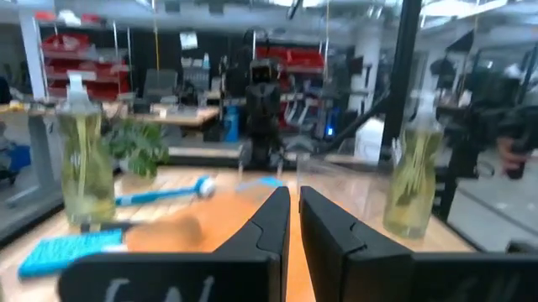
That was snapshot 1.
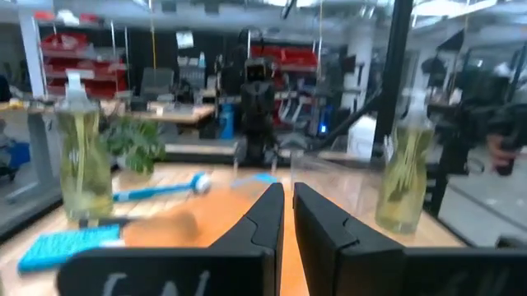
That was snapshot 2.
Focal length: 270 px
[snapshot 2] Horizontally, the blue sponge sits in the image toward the left.
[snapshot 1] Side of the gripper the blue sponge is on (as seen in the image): left
